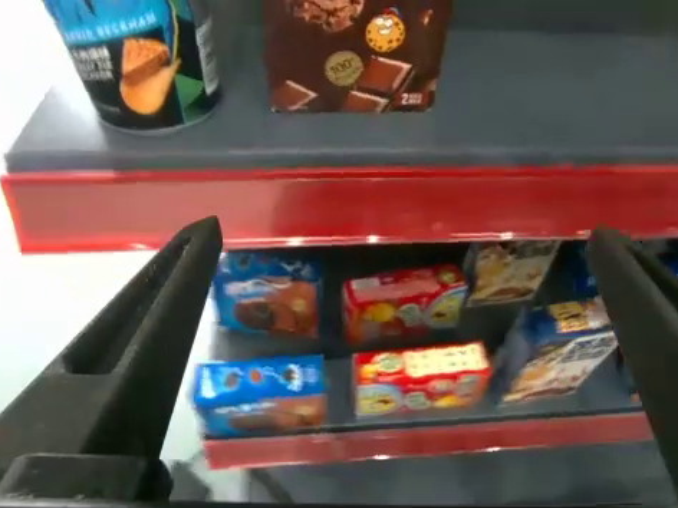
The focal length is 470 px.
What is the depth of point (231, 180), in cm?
22.6
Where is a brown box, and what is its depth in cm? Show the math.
Position in the image: (352, 49)
Opposite edges: (266, 56), (441, 56)
Span in pixels = 441 − 266 = 175 px
Real span ≈ 8.6 cm
Depth = focal length × real span ÷ span in pixels = 470 × 8.6 ÷ 175 = 23.1 cm
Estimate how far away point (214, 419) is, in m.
0.500
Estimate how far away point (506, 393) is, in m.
0.552
